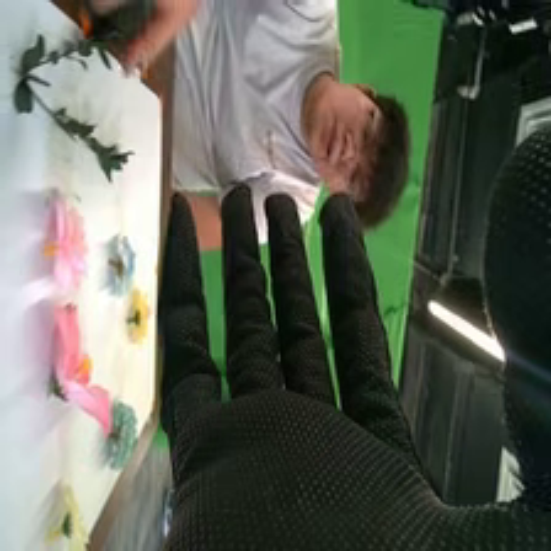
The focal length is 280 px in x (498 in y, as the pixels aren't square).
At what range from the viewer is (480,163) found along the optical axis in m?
2.43

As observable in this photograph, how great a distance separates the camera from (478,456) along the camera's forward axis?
6.826 feet

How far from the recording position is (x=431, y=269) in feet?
9.47

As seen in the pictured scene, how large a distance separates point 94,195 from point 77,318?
72 mm

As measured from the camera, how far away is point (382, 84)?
1443 mm

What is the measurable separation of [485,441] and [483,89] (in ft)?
5.60

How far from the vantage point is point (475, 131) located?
8.225 ft

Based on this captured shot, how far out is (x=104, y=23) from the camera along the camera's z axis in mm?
273

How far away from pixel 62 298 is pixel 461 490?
106.83 inches

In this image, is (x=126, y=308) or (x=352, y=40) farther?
(x=352, y=40)

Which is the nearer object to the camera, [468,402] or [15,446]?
[15,446]

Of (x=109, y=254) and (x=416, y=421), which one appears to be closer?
(x=109, y=254)

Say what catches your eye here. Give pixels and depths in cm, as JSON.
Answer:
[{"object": "yellow flower", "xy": [138, 316], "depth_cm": 36.5}]

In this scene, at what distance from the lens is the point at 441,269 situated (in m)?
2.75

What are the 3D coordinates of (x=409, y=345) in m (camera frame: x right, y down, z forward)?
(1.411, 0.435, 2.973)

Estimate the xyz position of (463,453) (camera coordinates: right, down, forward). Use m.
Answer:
(1.483, 0.811, 2.203)

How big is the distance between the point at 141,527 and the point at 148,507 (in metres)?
0.12

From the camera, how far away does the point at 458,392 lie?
231.8cm
